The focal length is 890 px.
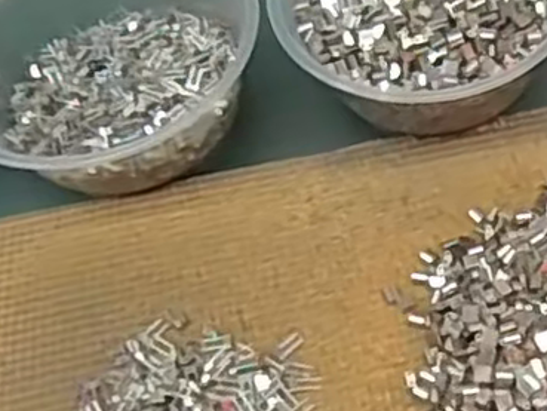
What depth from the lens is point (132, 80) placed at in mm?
423

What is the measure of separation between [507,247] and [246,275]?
10.9cm

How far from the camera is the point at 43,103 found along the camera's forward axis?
43.2 cm

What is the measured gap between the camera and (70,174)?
39.3cm

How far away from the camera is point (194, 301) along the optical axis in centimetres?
38.5

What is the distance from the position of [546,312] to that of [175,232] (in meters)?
0.164

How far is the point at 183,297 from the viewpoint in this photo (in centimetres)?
38.7

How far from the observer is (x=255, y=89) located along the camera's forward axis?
1.433ft

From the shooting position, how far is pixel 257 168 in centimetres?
41.2

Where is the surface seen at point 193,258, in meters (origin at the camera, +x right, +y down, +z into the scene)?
(-0.031, 0.022, 0.395)

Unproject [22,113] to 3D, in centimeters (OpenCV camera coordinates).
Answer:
(-10.7, -4.2, 42.9)

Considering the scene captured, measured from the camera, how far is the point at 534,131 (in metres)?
0.392

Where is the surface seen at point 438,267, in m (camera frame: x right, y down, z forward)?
(0.067, 0.026, 0.362)

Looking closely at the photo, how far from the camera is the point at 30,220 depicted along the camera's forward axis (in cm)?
42.3

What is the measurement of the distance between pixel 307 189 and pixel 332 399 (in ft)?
0.320

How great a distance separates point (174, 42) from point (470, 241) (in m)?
0.176
